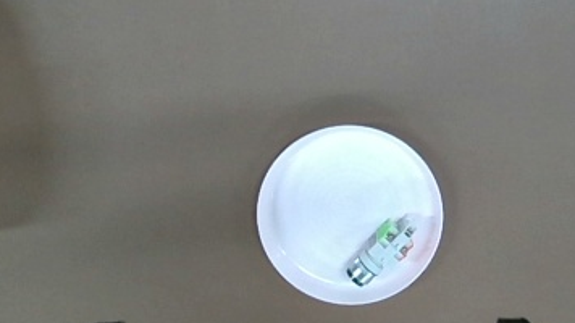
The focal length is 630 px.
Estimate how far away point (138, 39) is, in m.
0.619
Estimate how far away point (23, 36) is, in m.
0.622
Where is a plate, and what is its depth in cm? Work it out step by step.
Position in the image: (341, 181)
Opposite edges: (257, 214), (441, 214)
Apparent span = 441 - 257 = 184 px
Real span ~ 18.3 cm
Depth = focal length * real span / apparent span = 630 * 18.3 / 184 = 62.7 cm
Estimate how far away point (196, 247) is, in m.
0.647
